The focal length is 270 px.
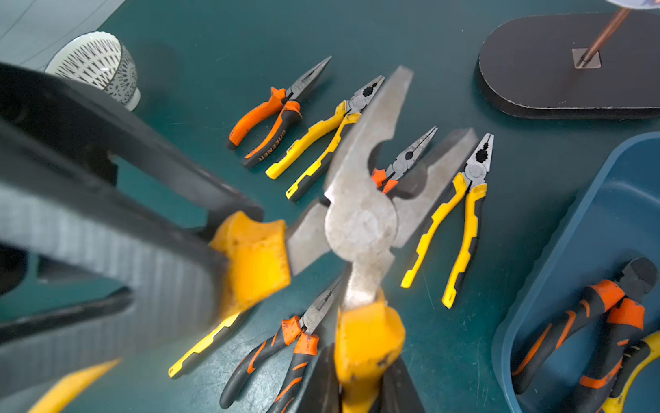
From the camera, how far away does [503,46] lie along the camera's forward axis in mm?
311

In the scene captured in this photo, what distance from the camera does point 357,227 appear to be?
69mm

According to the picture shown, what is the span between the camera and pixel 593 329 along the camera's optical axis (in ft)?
0.70

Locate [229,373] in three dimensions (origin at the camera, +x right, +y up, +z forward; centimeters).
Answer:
(-9.9, -15.5, 27.9)

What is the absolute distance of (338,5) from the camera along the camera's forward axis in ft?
1.35

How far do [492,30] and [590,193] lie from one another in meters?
0.25

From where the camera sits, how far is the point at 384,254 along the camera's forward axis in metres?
0.07

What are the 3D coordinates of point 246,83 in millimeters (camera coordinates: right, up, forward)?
(-116, 162, 400)

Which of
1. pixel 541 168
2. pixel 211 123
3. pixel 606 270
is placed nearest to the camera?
pixel 606 270

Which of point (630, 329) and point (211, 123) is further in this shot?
point (211, 123)

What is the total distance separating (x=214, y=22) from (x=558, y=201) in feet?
1.75

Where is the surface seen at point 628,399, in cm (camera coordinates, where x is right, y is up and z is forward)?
(23.7, -14.4, 19.5)

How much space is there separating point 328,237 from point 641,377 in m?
0.31

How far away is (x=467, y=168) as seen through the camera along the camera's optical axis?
0.27m

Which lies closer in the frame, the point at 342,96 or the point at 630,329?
the point at 630,329

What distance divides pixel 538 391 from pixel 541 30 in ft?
1.18

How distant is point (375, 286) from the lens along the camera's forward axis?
69 millimetres

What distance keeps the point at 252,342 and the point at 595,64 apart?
45.8cm

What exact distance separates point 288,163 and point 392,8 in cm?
26.2

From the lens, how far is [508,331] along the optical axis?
0.18m

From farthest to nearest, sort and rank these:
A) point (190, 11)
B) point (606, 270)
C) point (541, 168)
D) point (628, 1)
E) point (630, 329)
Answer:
point (190, 11) > point (541, 168) > point (606, 270) > point (630, 329) > point (628, 1)

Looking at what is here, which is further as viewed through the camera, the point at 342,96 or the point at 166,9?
the point at 166,9

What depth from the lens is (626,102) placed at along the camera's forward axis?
25.5 centimetres
